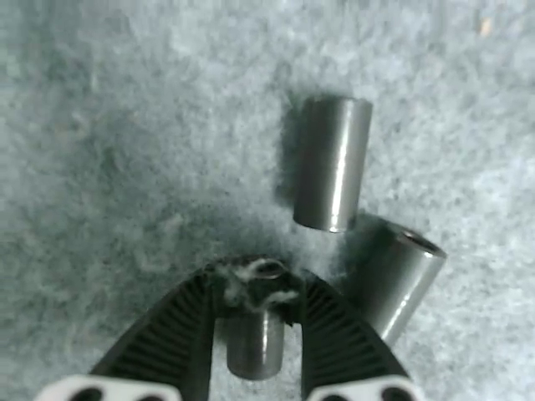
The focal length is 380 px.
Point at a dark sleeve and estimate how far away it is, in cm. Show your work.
Location: (253, 342)
Opposite edges: (254, 313), (254, 380)
Apparent size = 380 - 313 = 67 px
Physical size ≈ 1.9 cm
Distance = focal length * physical size / apparent size = 380 * 1.9 / 67 = 10.8 cm
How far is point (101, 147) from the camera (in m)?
0.118
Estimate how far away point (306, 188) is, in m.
0.104
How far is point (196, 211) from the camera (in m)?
0.119
